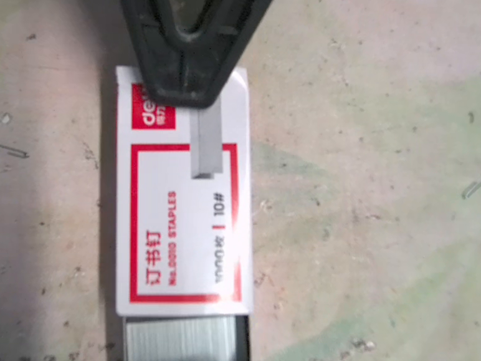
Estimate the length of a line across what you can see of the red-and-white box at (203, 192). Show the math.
True size ≈ 2.9 cm
Opposite edges: (118, 192), (250, 192)
Apparent size = 250 − 118 = 132 px
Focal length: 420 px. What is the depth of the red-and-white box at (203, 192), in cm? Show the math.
Depth = focal length × true size / apparent size = 420 × 2.9 / 132 = 9.2 cm
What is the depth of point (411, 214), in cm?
10.6
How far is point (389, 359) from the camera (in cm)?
10.1
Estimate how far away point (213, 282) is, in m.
0.089
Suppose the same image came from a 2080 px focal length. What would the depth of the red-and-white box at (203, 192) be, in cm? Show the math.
Depth = focal length × true size / apparent size = 2080 × 2.9 / 132 = 45.7 cm
